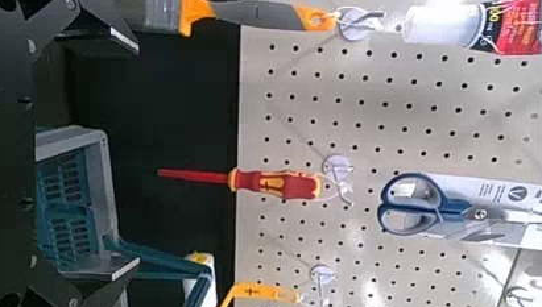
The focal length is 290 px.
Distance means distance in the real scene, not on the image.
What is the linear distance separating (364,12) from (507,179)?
27.7 cm

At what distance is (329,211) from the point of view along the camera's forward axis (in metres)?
0.400

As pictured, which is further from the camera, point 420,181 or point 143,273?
point 143,273

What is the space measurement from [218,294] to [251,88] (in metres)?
0.348

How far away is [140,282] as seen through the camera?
19.34 inches

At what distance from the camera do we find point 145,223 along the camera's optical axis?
452mm

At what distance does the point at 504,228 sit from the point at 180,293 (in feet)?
1.550

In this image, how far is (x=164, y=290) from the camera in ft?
1.600

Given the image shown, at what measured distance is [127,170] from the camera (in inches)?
16.88

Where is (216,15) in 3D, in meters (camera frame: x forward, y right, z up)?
(0.270, -0.051, 0.130)

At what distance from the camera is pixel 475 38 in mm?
233

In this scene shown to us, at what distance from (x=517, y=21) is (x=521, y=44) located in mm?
20

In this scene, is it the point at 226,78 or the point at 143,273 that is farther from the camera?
the point at 226,78

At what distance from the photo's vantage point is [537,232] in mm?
286

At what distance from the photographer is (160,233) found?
0.455 metres

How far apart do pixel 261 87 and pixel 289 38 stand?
6.7 cm

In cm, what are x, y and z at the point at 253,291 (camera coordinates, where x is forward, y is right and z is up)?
(39.3, -2.4, -19.3)

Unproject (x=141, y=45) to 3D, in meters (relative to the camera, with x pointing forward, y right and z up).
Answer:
(0.371, -0.166, 0.139)

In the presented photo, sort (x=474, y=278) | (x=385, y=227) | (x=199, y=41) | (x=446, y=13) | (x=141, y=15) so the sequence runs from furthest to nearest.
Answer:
1. (x=474, y=278)
2. (x=199, y=41)
3. (x=385, y=227)
4. (x=141, y=15)
5. (x=446, y=13)

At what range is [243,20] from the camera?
0.267m

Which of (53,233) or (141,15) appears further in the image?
(53,233)

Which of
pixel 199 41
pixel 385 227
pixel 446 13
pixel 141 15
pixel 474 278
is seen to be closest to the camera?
pixel 446 13

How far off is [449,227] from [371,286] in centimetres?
18.4
